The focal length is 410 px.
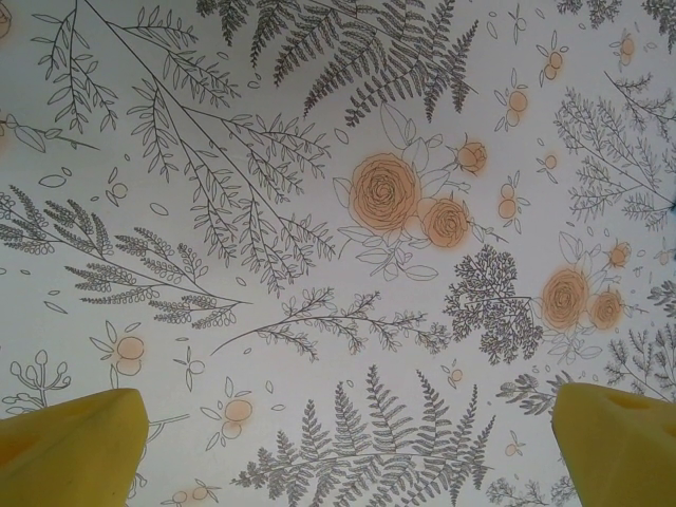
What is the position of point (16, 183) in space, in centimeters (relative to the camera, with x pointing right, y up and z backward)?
(-12.5, 2.7, -15.6)

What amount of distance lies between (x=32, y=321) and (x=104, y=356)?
0.099 feet

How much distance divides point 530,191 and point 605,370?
14.7 centimetres

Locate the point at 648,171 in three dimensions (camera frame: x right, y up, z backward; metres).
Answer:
(0.211, 0.057, -0.280)

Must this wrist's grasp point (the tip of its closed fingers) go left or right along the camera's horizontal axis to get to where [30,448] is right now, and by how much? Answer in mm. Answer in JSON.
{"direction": "left", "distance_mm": 52}

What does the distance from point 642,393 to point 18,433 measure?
1.233 feet

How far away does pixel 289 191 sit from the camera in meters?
0.19

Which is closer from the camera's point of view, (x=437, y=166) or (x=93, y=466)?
(x=93, y=466)

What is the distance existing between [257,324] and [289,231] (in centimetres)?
4.7

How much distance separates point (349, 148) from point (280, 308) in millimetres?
85

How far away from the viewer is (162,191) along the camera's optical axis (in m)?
0.17

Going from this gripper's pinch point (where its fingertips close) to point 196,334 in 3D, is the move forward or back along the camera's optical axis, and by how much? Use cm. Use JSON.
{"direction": "forward", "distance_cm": 9.3}

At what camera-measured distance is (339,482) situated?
223 millimetres

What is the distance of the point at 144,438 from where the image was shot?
0.10m

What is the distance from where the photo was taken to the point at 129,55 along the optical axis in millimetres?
164

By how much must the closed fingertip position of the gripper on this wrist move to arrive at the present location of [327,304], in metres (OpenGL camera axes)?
(-0.009, 0.009, -0.114)

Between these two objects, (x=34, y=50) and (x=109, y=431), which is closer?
(x=109, y=431)

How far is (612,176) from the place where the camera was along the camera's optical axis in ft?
0.88

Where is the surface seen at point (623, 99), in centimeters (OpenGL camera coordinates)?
(18.3, 10.0, -26.4)

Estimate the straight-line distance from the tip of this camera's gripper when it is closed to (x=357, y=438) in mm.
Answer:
146

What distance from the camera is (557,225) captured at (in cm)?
25.6

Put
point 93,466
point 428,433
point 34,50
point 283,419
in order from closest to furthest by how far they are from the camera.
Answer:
point 93,466 → point 34,50 → point 283,419 → point 428,433

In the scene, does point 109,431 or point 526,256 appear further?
point 526,256

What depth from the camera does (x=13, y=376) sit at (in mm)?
164

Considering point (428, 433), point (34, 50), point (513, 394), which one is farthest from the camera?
point (513, 394)

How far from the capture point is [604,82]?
0.26m
